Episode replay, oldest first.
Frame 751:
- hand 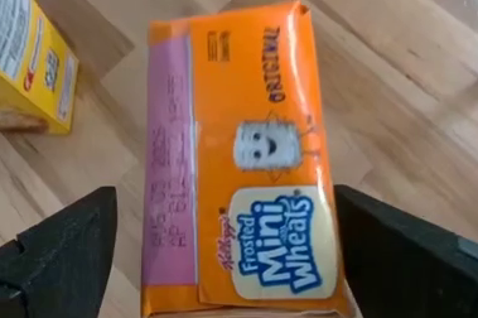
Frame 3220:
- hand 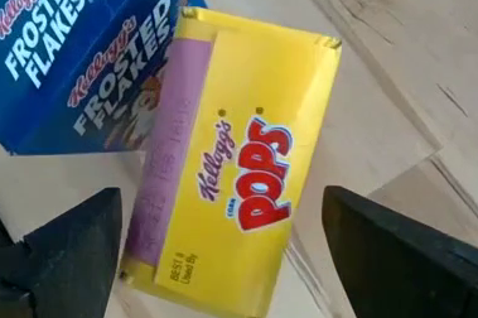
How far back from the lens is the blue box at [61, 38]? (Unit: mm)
105 mm

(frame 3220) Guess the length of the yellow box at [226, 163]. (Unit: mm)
67 mm

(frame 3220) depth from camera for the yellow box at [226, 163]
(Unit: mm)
93 mm

